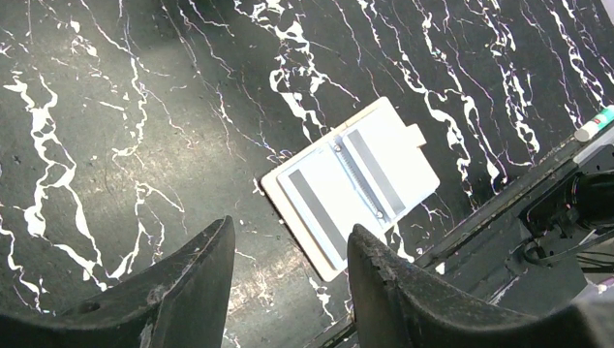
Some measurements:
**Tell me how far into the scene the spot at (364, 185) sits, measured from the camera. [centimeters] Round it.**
about 38 cm

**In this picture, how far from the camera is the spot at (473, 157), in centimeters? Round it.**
about 45 cm

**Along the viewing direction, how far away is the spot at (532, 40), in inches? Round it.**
about 21 in

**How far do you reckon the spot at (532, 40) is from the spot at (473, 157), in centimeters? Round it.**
about 20 cm

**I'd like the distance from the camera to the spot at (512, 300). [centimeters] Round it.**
about 44 cm

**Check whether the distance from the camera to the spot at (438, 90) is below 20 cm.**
no

